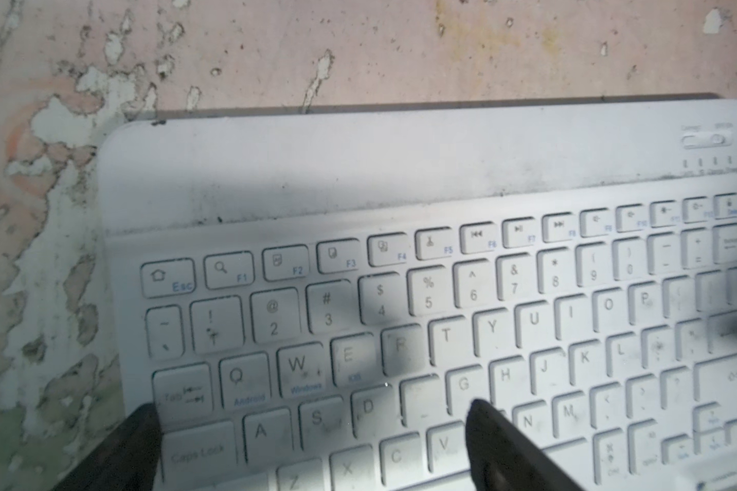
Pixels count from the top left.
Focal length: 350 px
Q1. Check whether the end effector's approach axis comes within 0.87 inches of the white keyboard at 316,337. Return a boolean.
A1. true

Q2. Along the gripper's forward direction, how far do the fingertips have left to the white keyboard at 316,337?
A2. The white keyboard at 316,337 is 10 millimeters ahead.

